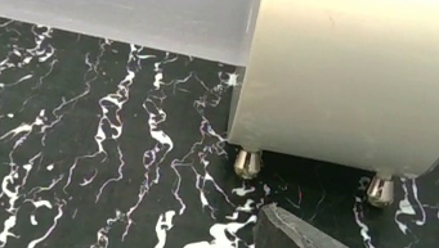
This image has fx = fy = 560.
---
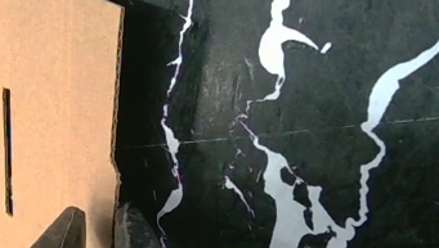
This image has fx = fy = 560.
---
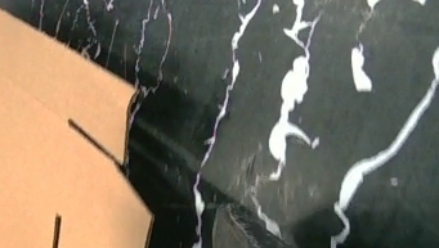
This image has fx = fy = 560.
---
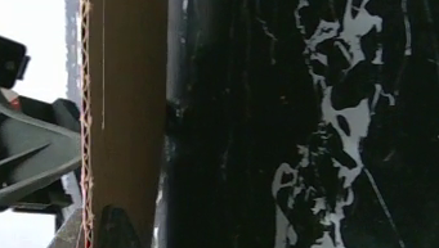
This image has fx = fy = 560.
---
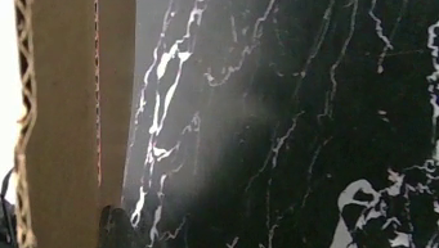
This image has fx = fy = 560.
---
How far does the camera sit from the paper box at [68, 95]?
~7.4 cm

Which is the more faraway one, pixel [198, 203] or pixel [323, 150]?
pixel [198, 203]

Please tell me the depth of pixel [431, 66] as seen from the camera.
~22.0 cm

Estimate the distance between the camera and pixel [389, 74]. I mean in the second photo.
~11.4 cm

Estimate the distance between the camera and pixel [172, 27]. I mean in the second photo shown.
~14.1 cm

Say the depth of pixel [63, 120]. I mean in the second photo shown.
~16.5 cm

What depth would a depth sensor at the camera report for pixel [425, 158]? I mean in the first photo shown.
~47.9 cm

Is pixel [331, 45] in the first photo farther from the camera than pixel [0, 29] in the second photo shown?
yes

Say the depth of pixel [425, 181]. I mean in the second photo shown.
~11.4 cm

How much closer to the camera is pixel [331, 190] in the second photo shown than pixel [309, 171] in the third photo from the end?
2.9 cm

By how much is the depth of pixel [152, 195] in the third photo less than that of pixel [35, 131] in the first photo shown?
34.5 cm

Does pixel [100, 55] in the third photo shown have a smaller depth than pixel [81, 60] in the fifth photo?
no

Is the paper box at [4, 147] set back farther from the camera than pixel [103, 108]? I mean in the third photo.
yes

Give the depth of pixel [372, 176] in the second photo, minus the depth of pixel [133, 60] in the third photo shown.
-9.4 cm

